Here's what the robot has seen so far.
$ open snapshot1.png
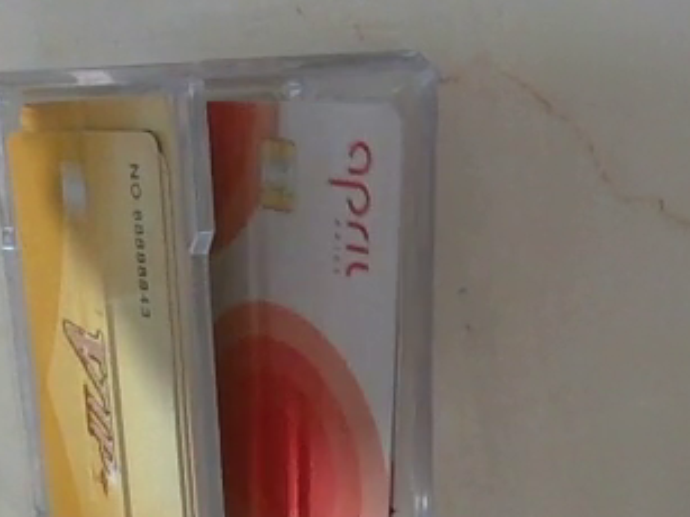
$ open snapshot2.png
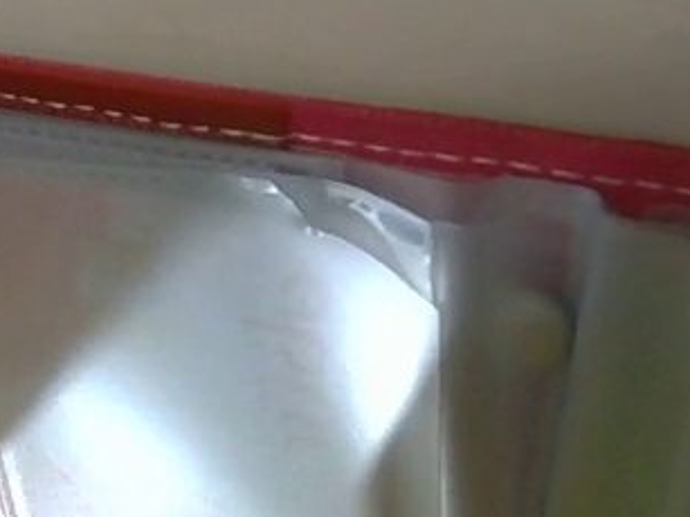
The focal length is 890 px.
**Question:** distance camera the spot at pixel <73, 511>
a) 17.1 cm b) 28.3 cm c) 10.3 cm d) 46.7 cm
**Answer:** c

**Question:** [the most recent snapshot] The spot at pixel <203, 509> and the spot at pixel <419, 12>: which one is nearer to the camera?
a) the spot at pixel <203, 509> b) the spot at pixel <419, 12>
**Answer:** b

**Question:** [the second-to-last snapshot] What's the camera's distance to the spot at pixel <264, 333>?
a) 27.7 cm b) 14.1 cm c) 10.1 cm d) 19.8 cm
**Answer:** b

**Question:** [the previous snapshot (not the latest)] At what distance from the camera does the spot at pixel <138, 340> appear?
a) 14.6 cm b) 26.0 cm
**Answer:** a

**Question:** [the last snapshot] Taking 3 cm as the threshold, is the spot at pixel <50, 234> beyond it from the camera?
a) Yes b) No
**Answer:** a

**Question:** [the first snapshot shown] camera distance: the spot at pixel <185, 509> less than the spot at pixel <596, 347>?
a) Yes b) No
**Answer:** a

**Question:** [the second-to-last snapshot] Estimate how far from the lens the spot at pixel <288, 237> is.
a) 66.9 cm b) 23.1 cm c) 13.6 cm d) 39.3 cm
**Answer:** c

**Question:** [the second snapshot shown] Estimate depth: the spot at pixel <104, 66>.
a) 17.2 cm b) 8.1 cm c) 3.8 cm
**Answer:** b

